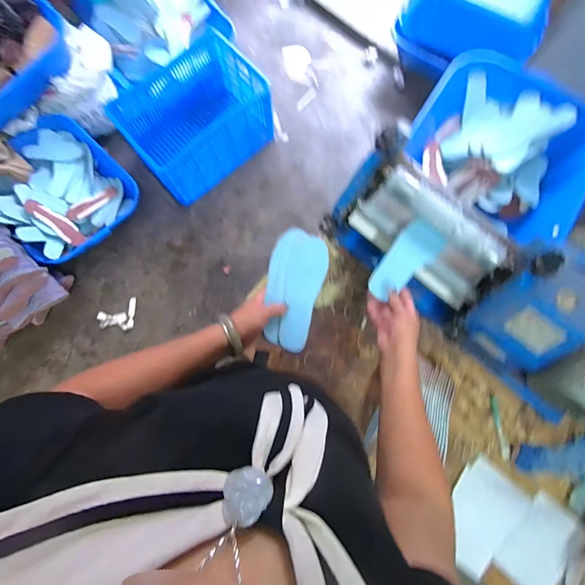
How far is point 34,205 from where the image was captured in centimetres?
134.1

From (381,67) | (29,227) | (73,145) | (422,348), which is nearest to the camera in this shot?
(422,348)

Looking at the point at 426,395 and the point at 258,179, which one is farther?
the point at 258,179

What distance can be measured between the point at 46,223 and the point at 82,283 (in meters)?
0.28

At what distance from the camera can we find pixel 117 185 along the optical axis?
151.2 cm

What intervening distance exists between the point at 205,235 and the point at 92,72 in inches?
33.25

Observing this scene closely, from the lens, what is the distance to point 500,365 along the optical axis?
701 millimetres

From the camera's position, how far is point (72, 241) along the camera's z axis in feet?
4.71

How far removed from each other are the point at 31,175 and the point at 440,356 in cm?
171.9

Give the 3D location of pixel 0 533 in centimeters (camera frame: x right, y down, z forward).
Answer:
(-13.8, 11.4, 16.0)

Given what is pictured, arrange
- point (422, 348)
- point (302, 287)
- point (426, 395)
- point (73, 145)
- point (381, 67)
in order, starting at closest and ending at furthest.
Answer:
point (302, 287)
point (426, 395)
point (422, 348)
point (73, 145)
point (381, 67)

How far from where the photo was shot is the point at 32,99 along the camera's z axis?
1399 millimetres

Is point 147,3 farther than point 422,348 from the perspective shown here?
Yes

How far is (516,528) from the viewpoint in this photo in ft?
2.30

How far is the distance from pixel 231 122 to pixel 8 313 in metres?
1.19

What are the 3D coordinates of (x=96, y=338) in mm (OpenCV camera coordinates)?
(-846, 200, 1463)

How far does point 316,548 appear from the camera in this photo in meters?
0.22

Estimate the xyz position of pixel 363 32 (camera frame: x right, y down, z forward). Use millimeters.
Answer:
(356, -1312, 1708)

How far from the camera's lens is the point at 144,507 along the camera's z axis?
0.654 ft

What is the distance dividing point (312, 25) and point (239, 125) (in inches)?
31.57

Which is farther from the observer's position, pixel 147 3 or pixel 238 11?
pixel 238 11

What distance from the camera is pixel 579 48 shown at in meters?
1.08

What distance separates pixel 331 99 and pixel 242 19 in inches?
26.26
